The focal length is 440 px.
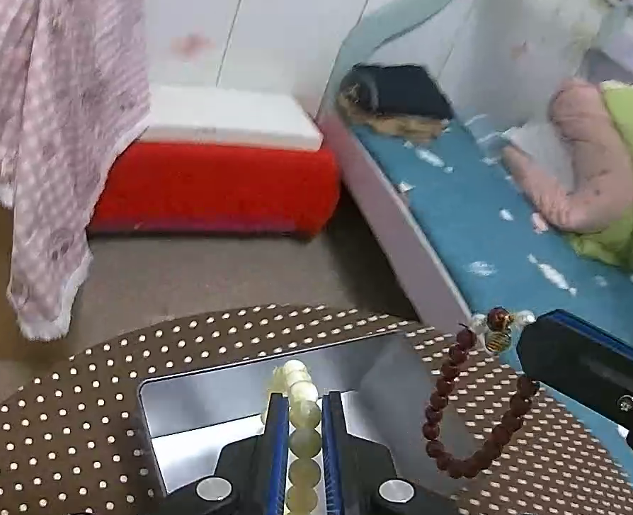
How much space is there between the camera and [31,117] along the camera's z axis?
47.6 centimetres

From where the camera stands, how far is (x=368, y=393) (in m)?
0.266

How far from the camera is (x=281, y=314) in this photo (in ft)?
1.016

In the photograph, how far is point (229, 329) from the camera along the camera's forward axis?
28.6cm

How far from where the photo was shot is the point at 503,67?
1.589 metres

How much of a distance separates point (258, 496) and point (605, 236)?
149.8 cm

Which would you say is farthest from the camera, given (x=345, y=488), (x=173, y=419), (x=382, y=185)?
(x=382, y=185)

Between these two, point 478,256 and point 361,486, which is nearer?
point 361,486

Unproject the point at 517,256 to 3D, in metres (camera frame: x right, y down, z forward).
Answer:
(0.532, -0.010, 1.079)

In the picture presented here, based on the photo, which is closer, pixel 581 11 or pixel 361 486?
pixel 361 486

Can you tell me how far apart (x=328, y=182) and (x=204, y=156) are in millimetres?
399

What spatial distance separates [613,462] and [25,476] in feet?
1.463

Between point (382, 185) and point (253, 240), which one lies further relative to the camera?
point (253, 240)

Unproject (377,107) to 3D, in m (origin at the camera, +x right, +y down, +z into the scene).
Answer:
(0.184, -0.455, 1.263)

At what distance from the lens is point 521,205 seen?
52.60 inches

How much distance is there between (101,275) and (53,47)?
783 millimetres

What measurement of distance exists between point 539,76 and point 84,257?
6.192ft

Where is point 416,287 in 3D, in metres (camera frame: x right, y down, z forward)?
(0.243, 0.072, 1.046)

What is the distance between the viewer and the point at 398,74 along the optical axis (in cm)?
134.2

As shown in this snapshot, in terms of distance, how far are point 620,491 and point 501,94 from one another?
1.762 metres

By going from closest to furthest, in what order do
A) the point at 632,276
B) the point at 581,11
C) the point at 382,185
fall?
the point at 382,185
the point at 632,276
the point at 581,11

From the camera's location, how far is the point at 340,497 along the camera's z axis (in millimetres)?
78

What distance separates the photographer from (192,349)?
0.868 ft
